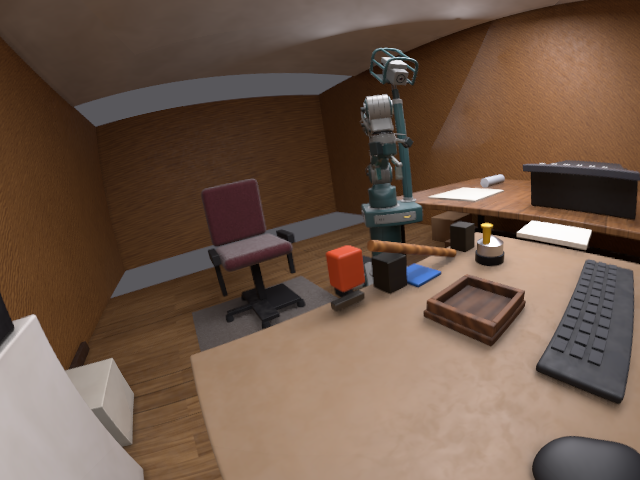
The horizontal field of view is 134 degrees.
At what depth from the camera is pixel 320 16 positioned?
2133mm

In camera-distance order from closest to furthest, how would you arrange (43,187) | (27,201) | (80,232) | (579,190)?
1. (579,190)
2. (27,201)
3. (43,187)
4. (80,232)

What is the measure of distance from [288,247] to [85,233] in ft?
9.01

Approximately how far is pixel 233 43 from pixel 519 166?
3.50 metres

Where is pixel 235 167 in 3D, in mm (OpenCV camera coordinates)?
(-1599, -1372, 4901)

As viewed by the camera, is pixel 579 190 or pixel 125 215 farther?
pixel 125 215

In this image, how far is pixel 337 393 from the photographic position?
40.0cm

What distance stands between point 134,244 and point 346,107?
4.70 metres

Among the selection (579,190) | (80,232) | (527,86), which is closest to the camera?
(579,190)

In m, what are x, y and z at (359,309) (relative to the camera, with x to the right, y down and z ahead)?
(0.097, 0.170, 0.653)

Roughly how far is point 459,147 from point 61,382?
4.09 meters

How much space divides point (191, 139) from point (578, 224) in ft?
17.39

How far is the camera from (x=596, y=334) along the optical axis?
299 millimetres

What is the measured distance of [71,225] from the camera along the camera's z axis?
213.9cm

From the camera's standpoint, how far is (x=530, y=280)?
591 millimetres

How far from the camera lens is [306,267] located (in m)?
3.09

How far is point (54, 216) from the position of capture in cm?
174.5

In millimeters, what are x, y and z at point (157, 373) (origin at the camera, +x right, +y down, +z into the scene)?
(-1106, 909, 1485)

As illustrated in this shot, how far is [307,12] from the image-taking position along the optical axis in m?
2.02

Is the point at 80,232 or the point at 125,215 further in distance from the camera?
the point at 125,215

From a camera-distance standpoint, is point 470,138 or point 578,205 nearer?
point 578,205

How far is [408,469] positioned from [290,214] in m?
5.50

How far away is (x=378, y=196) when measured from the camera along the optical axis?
1312 mm
